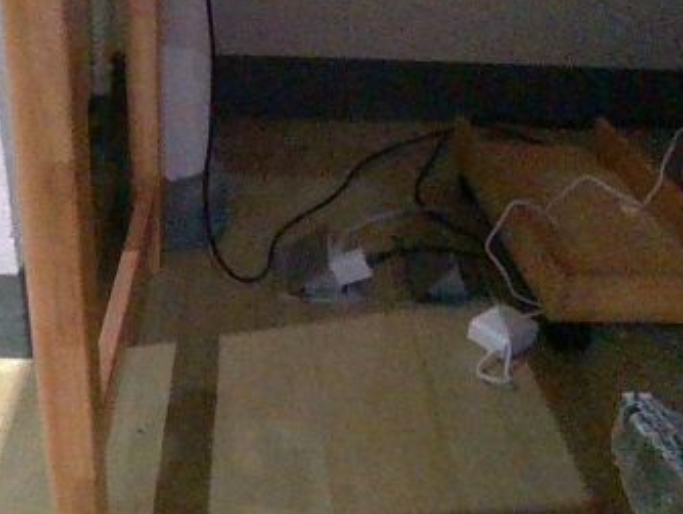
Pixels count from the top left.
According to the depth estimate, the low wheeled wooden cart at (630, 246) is 1054 mm from the camera.
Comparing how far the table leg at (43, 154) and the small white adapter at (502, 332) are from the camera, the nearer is the table leg.
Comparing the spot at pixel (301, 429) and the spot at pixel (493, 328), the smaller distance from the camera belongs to the spot at pixel (301, 429).
